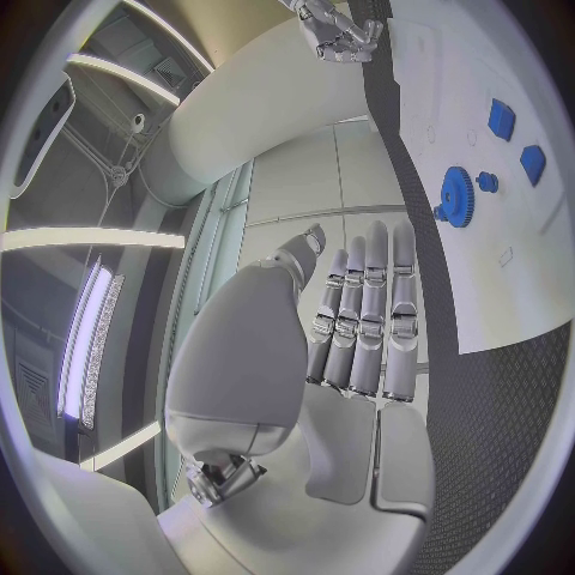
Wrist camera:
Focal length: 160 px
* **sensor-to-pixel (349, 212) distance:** 124 cm
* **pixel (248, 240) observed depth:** 158 cm
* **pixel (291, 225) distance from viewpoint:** 142 cm
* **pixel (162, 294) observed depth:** 146 cm
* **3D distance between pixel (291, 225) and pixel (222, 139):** 91 cm
